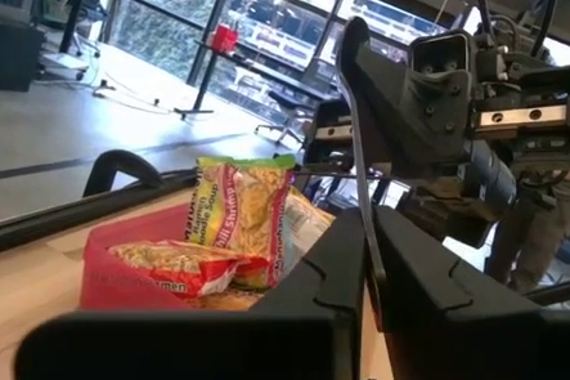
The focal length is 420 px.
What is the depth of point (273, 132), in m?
4.535
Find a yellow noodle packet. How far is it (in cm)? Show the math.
Position in the image: (241, 193)
Edge pixels: (236, 283), (242, 159)
Apparent span = sqrt((242 - 236)^2 + (283 - 159)^2) = 124 px
Physical span: about 12.8 cm
Distance = focal length * physical span / apparent span = 420 * 12.8 / 124 = 43.4 cm
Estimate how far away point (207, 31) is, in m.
4.632
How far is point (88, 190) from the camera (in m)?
0.601
